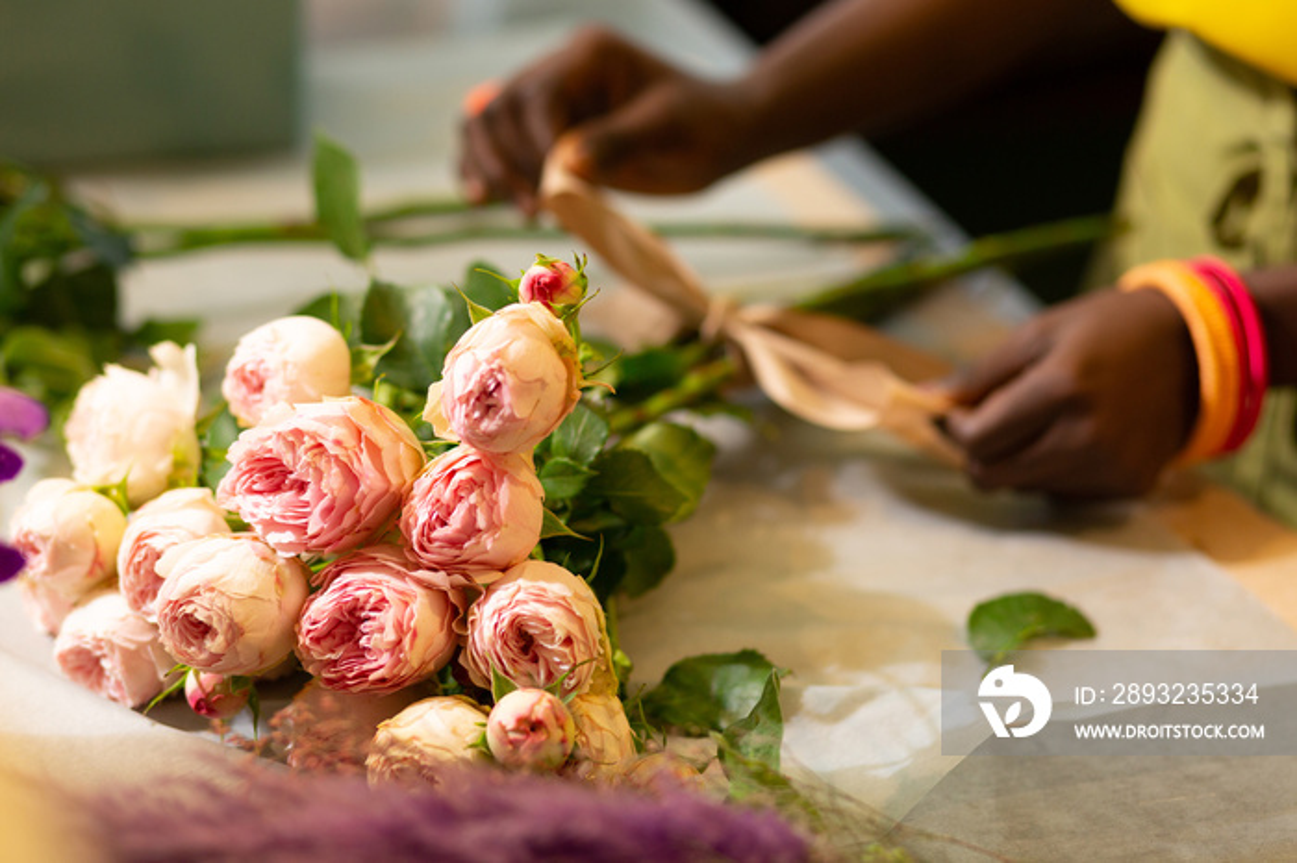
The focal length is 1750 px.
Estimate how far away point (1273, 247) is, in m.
0.767
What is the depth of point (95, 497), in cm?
55.6
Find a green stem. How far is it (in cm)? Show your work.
Pixel: (460, 234)
Opposite edges: (115, 228), (921, 234)
Size in pixels = √((921 - 115)² + (234 - 228)²) = 806 px
Physical size ≈ 39.0 cm
Depth = focal length · physical size / size in pixels = 1750 · 39.0 / 806 = 84.7 cm
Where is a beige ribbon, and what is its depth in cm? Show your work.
Pixel: (768, 334)
Opposite edges: (541, 197), (960, 460)
Size in pixels = √((960 - 541)² + (460 - 197)²) = 495 px
Physical size ≈ 20.9 cm
Depth = focal length · physical size / size in pixels = 1750 · 20.9 / 495 = 73.9 cm
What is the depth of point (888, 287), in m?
0.861
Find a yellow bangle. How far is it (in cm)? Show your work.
Pixel: (1205, 350)
Opposite edges: (1173, 262), (1223, 445)
Size in pixels = √((1223 - 1173)² + (445 - 262)²) = 190 px
Physical size ≈ 7.3 cm
Depth = focal length · physical size / size in pixels = 1750 · 7.3 / 190 = 67.2 cm
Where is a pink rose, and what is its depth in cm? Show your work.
Pixel: (321, 475)
Opposite edges: (219, 502), (421, 447)
Size in pixels = √((421 - 219)² + (502 - 447)²) = 209 px
Physical size ≈ 6.0 cm
Depth = focal length · physical size / size in pixels = 1750 · 6.0 / 209 = 50.2 cm
